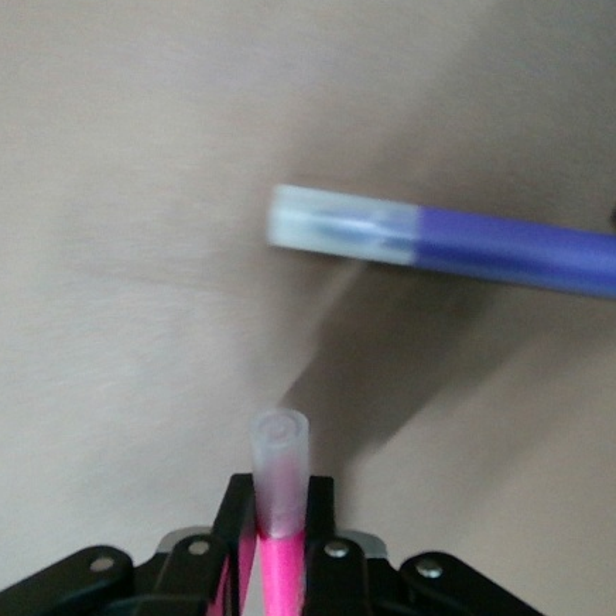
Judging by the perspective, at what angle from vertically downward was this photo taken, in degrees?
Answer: 27°
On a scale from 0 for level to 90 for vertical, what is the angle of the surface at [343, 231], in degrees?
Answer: 5°
